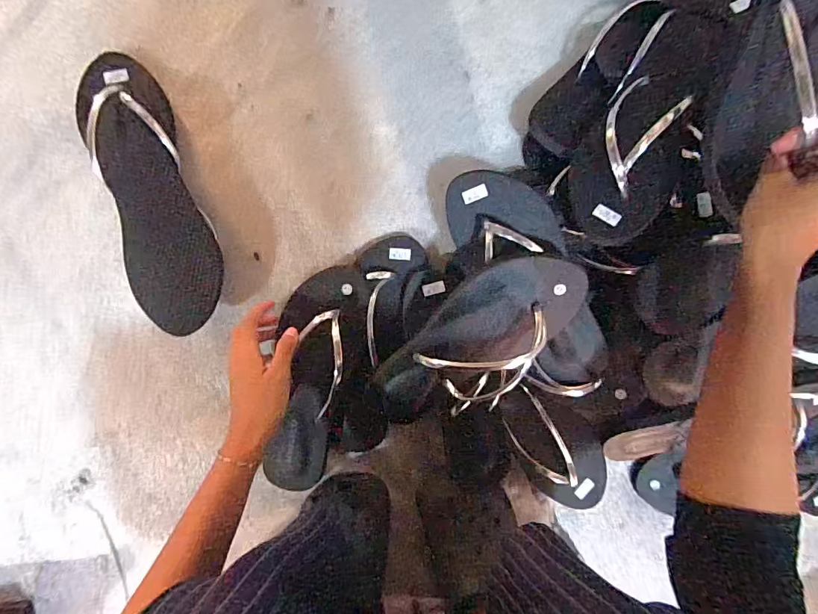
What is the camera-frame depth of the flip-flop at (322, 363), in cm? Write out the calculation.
Edge pixels: (329, 267), (305, 491)
Real span across the view ≈ 24.0 cm
Span in pixels = √((329 − 305)² + (491 − 267)²) = 225 px
Focal length ≈ 450 px
Depth = focal length × real span ÷ span in pixels = 450 × 24.0 ÷ 225 = 48.0 cm
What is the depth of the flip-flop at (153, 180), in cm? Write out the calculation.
Edge pixels: (102, 53), (195, 331)
Real span across the view ≈ 31.3 cm
Span in pixels = √((195 − 102)² + (331 − 53)²) = 293 px
Depth = focal length × real span ÷ span in pixels = 450 × 31.3 ÷ 293 = 48.1 cm
